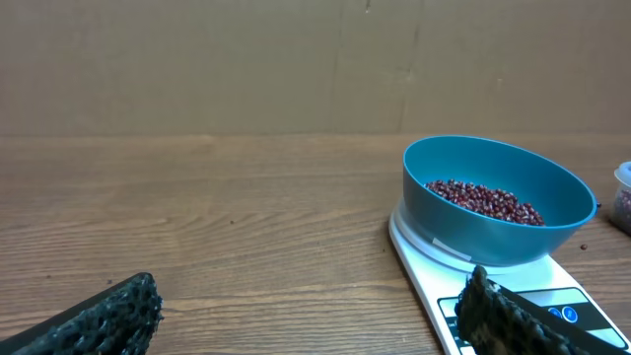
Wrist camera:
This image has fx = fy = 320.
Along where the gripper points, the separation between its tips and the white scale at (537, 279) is 0.158 meters.
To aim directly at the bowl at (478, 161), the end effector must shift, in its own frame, down.
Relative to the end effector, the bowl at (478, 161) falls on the right.
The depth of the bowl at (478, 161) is 0.382 meters.
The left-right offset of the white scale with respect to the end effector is 0.210 meters to the right.
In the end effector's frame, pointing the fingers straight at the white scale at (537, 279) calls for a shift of 0.210 meters to the right and 0.147 meters down.
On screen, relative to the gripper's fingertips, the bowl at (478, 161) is higher.
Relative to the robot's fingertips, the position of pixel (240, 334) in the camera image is lower.
